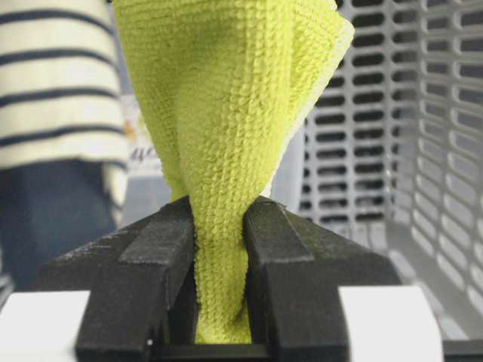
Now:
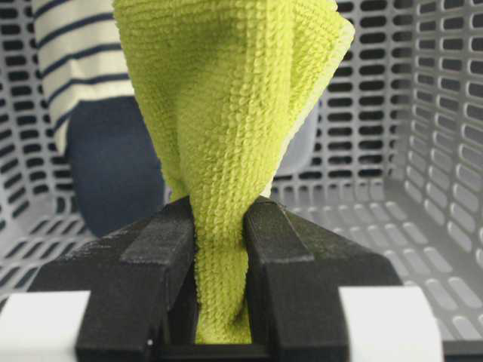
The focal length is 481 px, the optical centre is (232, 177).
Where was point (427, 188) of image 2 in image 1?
[440, 242]
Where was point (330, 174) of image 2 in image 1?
[322, 219]
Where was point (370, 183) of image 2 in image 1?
[369, 229]
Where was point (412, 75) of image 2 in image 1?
[416, 104]
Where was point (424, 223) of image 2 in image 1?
[438, 286]
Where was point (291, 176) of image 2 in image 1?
hidden
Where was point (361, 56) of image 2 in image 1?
[354, 81]
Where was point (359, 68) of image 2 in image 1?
[352, 95]
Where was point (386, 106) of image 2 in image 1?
[385, 139]
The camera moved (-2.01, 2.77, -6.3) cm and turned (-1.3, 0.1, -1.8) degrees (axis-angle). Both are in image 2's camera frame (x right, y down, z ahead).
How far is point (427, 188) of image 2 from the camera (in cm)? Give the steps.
In image 1: (440, 242)
Lens distortion: small
With the camera's turn undone = (440, 242) rotated by (1.3, -0.1, 1.8) degrees = (436, 237)
Disparity in y = 237 - 188 = 49 px
Pixels from centre = 237 - 177 = 60 px
Depth = (focal length * move down - pixels from centre * move ahead) / disparity = (481 * 2.77 - 60 * (-6.3)) / 49 = (1332.37 - (-378)) / 49 = 1710.37 / 49 = 34.9 cm
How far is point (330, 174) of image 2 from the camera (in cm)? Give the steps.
In image 1: (322, 219)
Lens distortion: small
With the camera's turn undone = (322, 219) rotated by (1.3, -0.1, 1.8) degrees = (320, 211)
Disparity in y = 211 - 174 = 37 px
Pixels from centre = 211 - 177 = 34 px
Depth = (focal length * move down - pixels from centre * move ahead) / disparity = (481 * 2.77 - 34 * (-6.3)) / 37 = (1332.37 - (-214.2)) / 37 = 1546.57 / 37 = 41.8 cm
